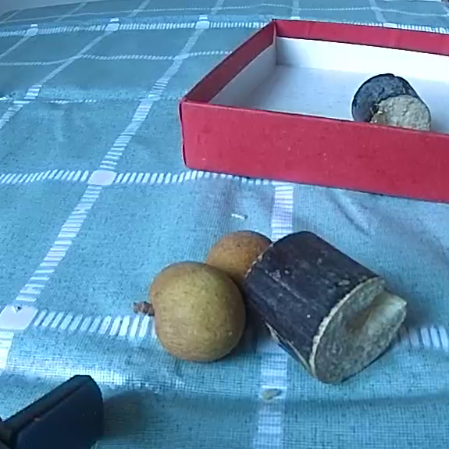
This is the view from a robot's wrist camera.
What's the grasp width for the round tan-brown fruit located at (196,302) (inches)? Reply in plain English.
The physical width of the round tan-brown fruit located at (196,302) comes out to 1.0 inches.
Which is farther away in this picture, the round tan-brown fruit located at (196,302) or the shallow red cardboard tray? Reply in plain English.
Between the round tan-brown fruit located at (196,302) and the shallow red cardboard tray, the object deeper in the scene is the shallow red cardboard tray.
